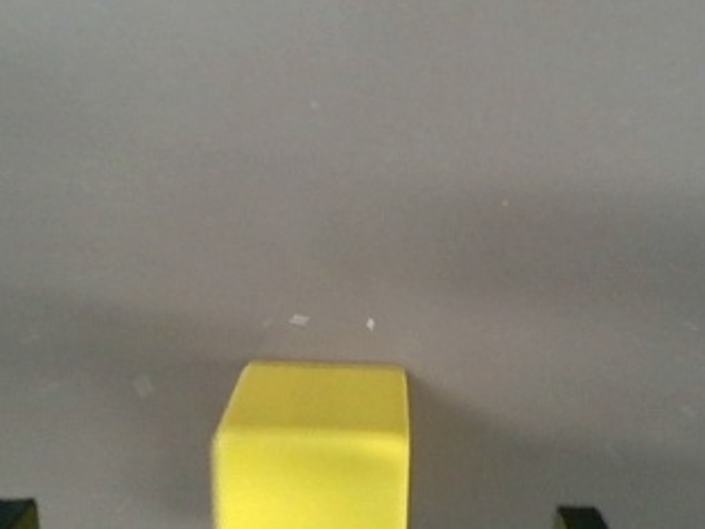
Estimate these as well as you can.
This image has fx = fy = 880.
Measure pixel (238,347) to the yellow block @ (310,487), straight line. I need it in millimetres. Just the number.
58
Give me the direct distance from pixel (93,500) to pixel (468,166). I need it in millimetres. Just the number.
163
I'd like to know the distance between pixel (16,493) and pixel (288,82). I need it in millimetres. Just the number.
163
Estimate how far from the lens pixel (161,143) is. I need it in millimetres. Just the number.
258
Estimate the true distance between pixel (468,347) and pixel (161,143). I need it in millimetres. Just the number.
111
Compared with pixel (468,347), is the yellow block @ (310,487) farther from the camera?
No.
So which is further, pixel (93,500) or pixel (288,82)?
pixel (93,500)
